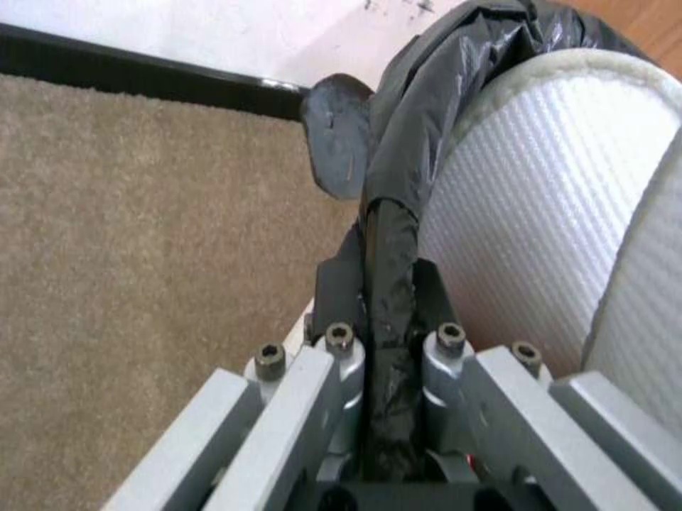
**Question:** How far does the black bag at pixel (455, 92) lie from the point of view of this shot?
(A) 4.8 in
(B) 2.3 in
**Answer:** A

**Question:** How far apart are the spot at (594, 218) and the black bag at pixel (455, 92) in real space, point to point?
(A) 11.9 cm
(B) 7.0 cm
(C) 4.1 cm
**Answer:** B

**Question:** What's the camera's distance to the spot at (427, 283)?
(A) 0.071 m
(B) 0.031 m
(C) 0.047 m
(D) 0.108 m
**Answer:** D

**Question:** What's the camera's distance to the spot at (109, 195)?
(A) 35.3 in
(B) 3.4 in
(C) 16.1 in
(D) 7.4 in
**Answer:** C

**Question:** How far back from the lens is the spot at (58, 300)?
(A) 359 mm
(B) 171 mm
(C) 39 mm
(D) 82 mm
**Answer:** A

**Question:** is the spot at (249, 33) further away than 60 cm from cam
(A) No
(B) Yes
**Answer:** A

